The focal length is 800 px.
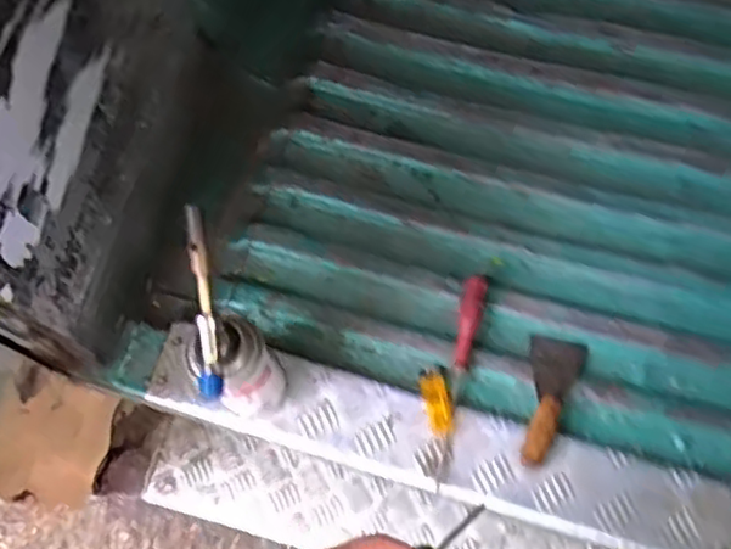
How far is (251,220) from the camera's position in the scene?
0.876 metres

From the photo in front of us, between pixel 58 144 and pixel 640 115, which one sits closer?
pixel 58 144

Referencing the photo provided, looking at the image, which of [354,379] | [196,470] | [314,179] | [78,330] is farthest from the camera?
[196,470]

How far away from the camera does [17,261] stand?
60.5 cm

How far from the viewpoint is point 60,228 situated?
2.159ft

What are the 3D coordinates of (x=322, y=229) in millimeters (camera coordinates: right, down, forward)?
(-46, -49, 874)

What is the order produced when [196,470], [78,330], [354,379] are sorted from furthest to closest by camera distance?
[196,470] > [354,379] > [78,330]

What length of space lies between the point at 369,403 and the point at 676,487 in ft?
0.997

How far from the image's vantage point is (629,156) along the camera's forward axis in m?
0.880

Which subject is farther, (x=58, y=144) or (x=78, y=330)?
(x=78, y=330)

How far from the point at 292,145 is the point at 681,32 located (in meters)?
0.461

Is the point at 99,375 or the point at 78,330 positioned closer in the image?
the point at 78,330

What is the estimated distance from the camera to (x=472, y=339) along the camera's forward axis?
82.3 centimetres

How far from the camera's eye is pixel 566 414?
2.663ft

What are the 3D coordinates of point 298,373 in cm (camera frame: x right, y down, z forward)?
(-6.7, 9.9, 80.6)

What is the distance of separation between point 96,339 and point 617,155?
578 mm

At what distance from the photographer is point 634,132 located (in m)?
0.883

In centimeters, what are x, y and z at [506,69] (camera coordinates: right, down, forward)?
(16.2, -23.4, 91.9)

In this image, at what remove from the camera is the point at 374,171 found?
0.894m

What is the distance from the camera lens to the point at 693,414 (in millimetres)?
790

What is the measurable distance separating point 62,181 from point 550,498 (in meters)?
0.523

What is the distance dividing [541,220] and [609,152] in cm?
10.8

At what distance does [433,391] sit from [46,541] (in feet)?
2.384
